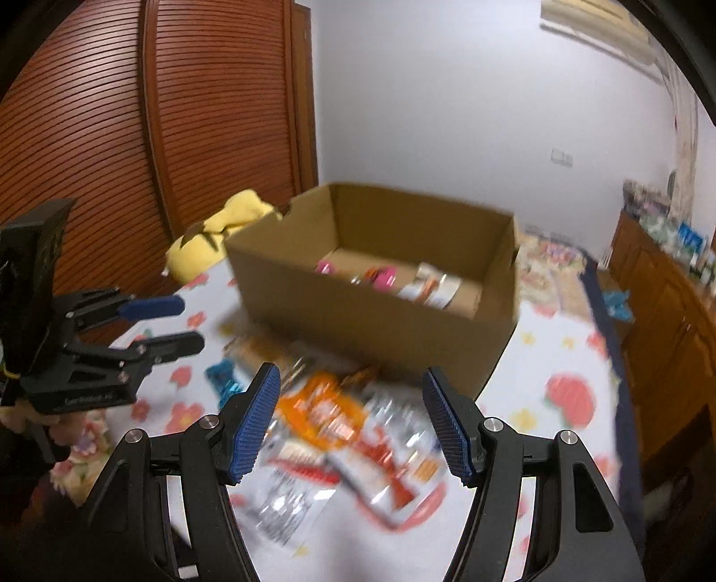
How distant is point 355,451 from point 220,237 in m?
0.69

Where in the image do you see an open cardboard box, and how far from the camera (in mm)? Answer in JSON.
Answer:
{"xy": [381, 323], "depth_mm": 232}

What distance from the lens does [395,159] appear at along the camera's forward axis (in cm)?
194.5

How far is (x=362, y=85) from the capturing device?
5.470ft

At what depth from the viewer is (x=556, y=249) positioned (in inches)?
42.28

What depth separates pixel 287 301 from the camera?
0.28 m

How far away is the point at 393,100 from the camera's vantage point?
65.17 inches

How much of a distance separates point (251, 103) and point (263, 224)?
3.028 feet

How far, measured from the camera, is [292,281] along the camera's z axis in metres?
0.26

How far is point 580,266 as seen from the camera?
96.4 centimetres

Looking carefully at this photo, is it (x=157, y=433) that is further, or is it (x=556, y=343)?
(x=556, y=343)

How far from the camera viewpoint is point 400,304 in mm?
207

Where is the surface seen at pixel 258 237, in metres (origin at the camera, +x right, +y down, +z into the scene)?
(-0.119, -0.077, 0.338)

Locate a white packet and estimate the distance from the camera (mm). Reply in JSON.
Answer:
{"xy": [432, 288], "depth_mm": 383}

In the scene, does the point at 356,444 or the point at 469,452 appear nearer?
the point at 469,452

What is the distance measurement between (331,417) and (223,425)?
0.18 m

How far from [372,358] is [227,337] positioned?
0.20 metres

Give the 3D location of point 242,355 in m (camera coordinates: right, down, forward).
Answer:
(-0.124, 0.067, 0.293)

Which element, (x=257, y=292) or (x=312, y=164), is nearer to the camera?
(x=257, y=292)
